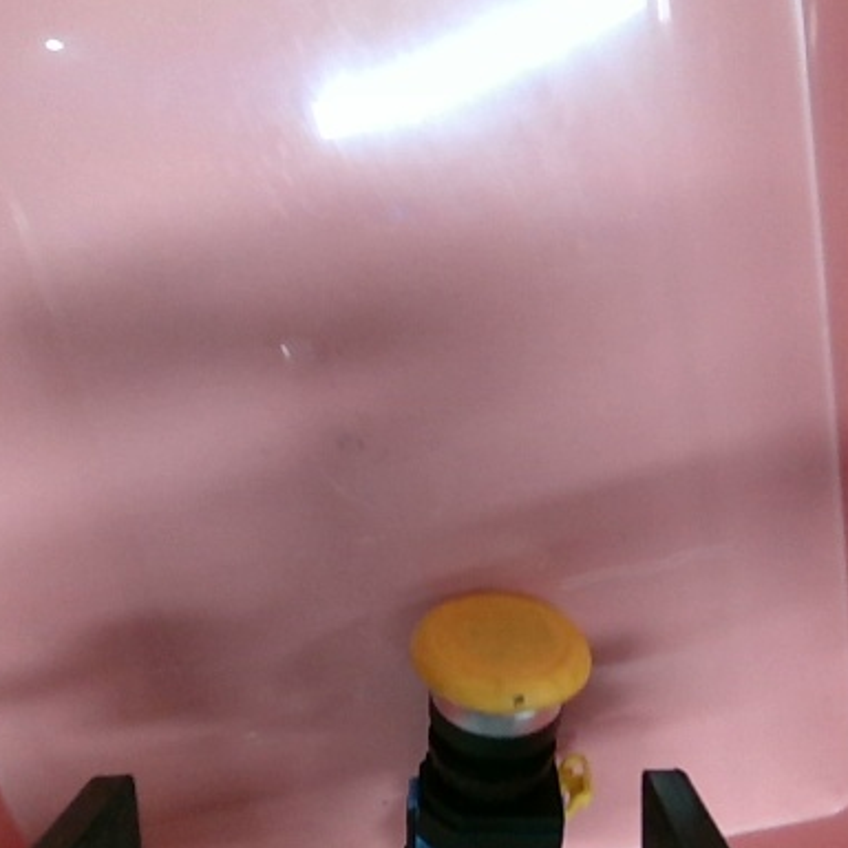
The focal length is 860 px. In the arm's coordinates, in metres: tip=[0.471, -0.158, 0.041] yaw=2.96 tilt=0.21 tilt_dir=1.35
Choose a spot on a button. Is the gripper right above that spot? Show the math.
Button: pixel (493, 776)
Going straight down, the gripper lands at: (404, 655)
Gap right in the image ≈ 0.020 m
Gap up in the image ≈ -0.014 m
Image right, in the arm's axes = (cos(yaw), sin(yaw)) = (cos(2.96), sin(2.96)) = (-0.984, 0.181)
Image up, in the arm's axes = (-sin(yaw), cos(yaw)) = (-0.181, -0.984)
Move = gap right × image right + gap up × image up = 0.020 × (-0.984, 0.181) + (-0.014) × (-0.181, -0.984) = (-0.017, 0.017) m
Goal = tip + move = (0.471, -0.158) + (-0.017, 0.017) = (0.454, -0.141) m
Length of the move = √((-0.017)² + 0.017²) = 0.024 m
Lined up (within 0.02 m)? 0.024 ≥ 0.02, so no
